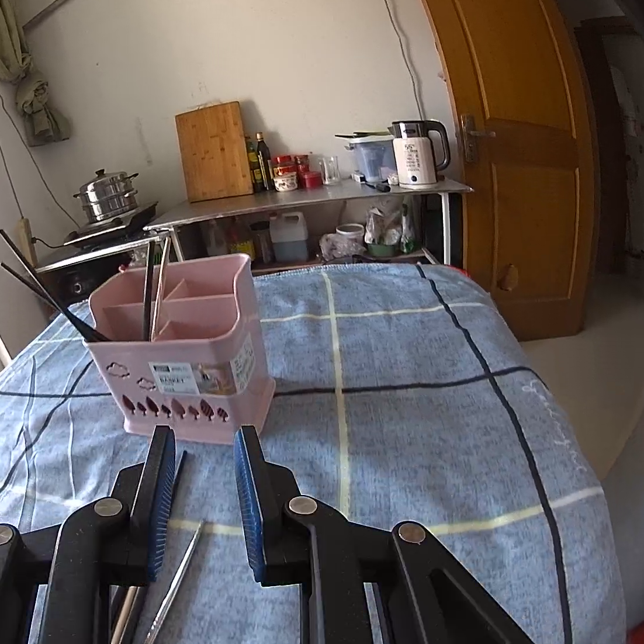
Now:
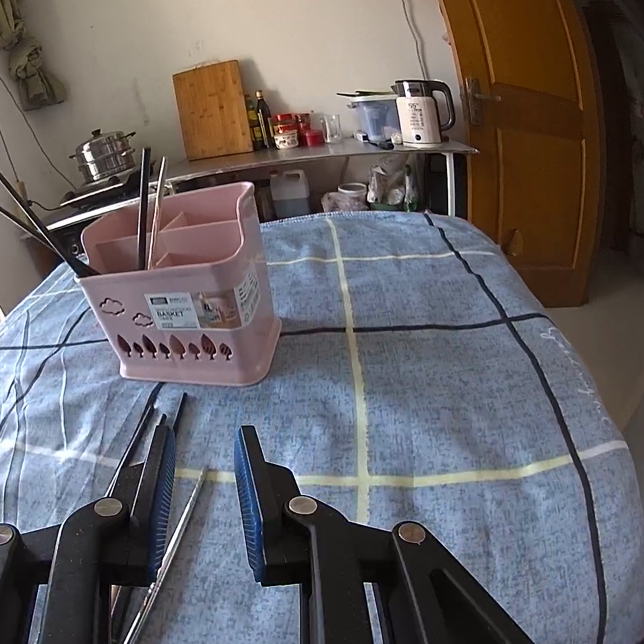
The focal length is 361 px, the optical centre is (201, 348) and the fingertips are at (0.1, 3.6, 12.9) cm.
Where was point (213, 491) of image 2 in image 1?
[209, 542]
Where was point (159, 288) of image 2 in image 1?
[162, 357]
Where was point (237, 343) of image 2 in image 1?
[233, 407]
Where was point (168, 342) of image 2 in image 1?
[170, 404]
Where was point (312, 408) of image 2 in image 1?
[300, 467]
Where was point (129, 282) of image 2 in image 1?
[134, 350]
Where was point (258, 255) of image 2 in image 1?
[254, 316]
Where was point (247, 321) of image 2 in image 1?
[242, 388]
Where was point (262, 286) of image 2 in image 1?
[257, 349]
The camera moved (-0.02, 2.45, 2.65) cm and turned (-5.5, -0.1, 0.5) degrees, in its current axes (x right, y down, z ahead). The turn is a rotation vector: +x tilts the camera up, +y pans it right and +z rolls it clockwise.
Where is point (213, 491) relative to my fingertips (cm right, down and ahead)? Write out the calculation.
Same point in image 1: (209, 542)
Lens distortion: too large to triangulate
Depth ≈ 21.9 cm
Right of the camera ≈ 0.8 cm
Down from the camera ≈ 9.2 cm
From the fingertips = (right, down, depth) − fingertips = (0.8, 9.2, 21.9) − (0.1, 3.6, 12.9) = (0.7, 5.6, 9.0) cm
Between the fingers? no
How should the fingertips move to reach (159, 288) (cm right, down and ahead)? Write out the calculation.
Same point in image 1: (162, 357)
Lens distortion: small
Corrected for the turn = (162, 357) rotated by (5.5, 0.1, -0.5) degrees = (162, 323)
Shift in y = 323 − 288 = 35 px
Pixels from centre = 323 − 348 = -25 px
Depth = (focal length × move down − pixels from centre × move ahead) / shift = (361 × 2.45 − (-25) × 2.65) / 35 = (884.45 − (-66.25)) / 35 = 950.7 / 35 = 27.2 cm
Right of the camera = (x − centre x) × depth / focal length = (159 − 201) × 27.2 / 361 = -3.2 cm
Down from the camera = (y − centre y) × depth / focal length = (288 − 348) × 27.2 / 361 = -4.5 cm
From the fingertips = (right, down, depth) − fingertips = (-3.2, -4.5, 27.2) − (0.1, 3.6, 12.9) = (-3.3, -8.1, 14.3) cm
Between the fingers? no
